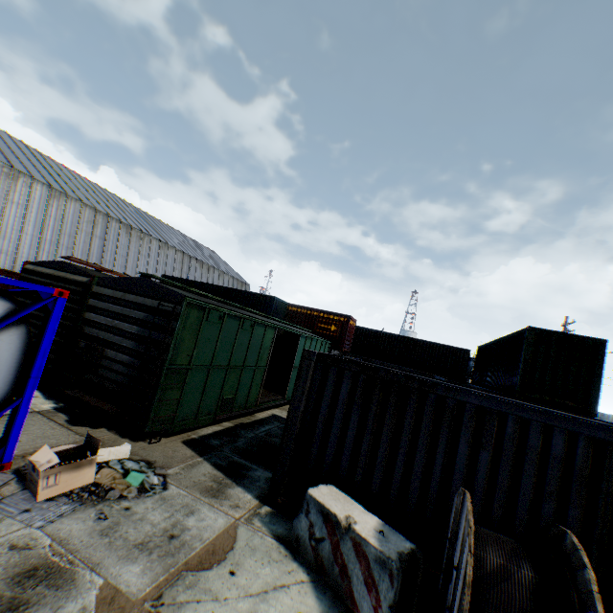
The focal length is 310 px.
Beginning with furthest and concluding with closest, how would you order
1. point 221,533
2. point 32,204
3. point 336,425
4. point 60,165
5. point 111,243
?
1. point 60,165
2. point 111,243
3. point 32,204
4. point 336,425
5. point 221,533

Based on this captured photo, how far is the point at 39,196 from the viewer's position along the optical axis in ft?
90.6

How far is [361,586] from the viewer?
3.90 m

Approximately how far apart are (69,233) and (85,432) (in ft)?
101

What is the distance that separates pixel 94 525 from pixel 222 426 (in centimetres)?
528

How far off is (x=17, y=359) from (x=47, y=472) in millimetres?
1870

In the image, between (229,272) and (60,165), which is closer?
(60,165)

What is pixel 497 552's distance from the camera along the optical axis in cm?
339

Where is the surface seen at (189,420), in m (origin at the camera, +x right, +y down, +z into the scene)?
(-3.14, 3.04, 8.20)

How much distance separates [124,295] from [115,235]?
32350 millimetres

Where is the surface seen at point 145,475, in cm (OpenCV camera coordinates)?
(-304, 318, 577)

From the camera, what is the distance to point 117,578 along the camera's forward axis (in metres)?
3.55

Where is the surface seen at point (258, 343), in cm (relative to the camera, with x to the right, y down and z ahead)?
(-171, 131, 1085)

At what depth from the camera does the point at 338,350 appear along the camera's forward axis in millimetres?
24375

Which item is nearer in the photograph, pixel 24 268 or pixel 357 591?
pixel 357 591

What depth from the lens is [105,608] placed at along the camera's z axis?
317 centimetres

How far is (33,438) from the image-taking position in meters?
6.11

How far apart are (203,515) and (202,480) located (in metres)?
1.14

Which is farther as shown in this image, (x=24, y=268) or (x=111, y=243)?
(x=111, y=243)

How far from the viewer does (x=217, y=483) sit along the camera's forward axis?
6.14 meters

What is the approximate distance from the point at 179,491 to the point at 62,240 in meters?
33.1

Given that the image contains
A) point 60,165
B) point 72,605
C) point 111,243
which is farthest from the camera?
point 60,165

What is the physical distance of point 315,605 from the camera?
3.84 metres
